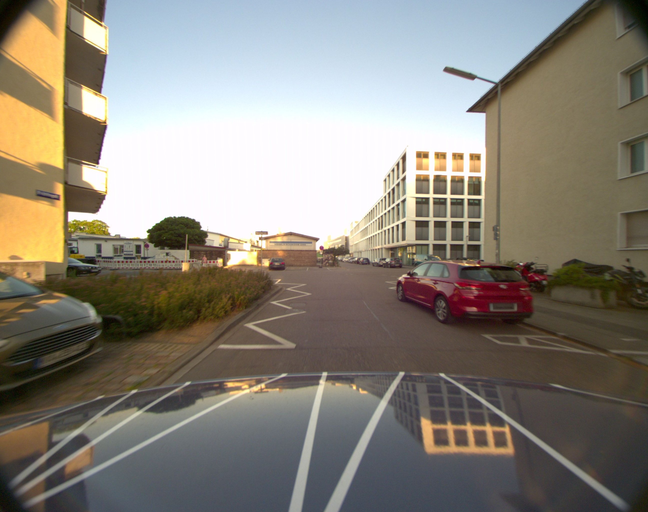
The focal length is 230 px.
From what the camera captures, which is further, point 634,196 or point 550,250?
point 550,250

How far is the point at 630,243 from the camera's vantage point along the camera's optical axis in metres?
8.73

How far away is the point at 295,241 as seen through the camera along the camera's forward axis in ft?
105

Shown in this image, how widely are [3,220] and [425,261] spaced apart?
30324 mm

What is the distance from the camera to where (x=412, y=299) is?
268 inches

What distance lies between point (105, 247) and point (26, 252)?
3776 centimetres

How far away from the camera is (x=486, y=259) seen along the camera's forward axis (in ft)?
50.3

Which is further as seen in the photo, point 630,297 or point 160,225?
point 160,225

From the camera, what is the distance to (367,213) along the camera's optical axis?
213ft

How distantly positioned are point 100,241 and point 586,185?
52513mm

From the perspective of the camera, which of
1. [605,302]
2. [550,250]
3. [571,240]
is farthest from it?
[550,250]

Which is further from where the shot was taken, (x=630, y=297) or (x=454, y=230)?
(x=454, y=230)

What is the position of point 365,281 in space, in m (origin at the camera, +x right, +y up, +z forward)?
(2.73, -1.57, 15.50)

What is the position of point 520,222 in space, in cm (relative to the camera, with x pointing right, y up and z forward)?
(1108, 206, 1293)

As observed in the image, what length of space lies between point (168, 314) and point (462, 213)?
3852 cm

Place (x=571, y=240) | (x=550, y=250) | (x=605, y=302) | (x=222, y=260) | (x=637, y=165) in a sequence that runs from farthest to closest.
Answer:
(x=222, y=260) → (x=550, y=250) → (x=571, y=240) → (x=637, y=165) → (x=605, y=302)

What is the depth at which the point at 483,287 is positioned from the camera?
186 inches

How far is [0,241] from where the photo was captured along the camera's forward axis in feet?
20.7

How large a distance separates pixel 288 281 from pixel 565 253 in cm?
1445

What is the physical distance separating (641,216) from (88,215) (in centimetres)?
2602

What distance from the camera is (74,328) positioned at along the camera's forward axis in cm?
292

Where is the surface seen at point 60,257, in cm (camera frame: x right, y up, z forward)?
(-897, 3, 772)

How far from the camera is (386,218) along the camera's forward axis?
4392 cm
